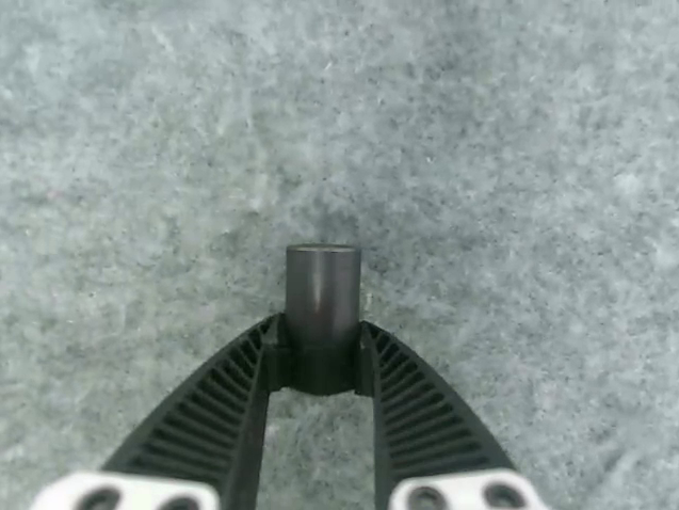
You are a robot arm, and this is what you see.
<question>What's the depth of the spot at (599, 240) in this frame (centimetres)?</question>
<answer>14.5</answer>
<question>Please determine how far apart the spot at (639, 348) and the dark cylindrical sleeve seen at (321, 298) are. I need it in centimetres.</question>
<answer>9.8</answer>
<question>Compute the norm of the vector from the spot at (205, 126) to the spot at (404, 205). I need it in centimetres.</question>
<answer>6.3</answer>
<question>Where along the depth axis is the dark cylindrical sleeve seen at (321, 298), counting from the camera (centimetres)?</question>
<answer>12.0</answer>
<question>From where this photo was taken, how far away is the spot at (469, 330) (centimetres)?</question>
<answer>14.0</answer>
